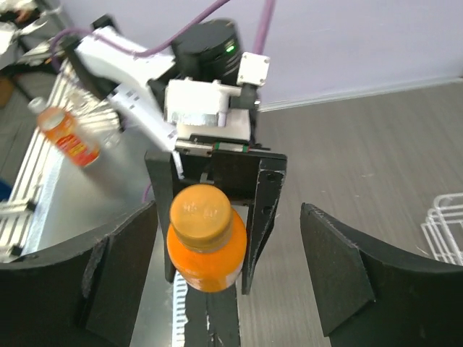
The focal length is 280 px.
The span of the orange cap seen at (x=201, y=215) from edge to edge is 3.7 centimeters.
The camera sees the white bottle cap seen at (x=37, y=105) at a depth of 62.6 centimeters.
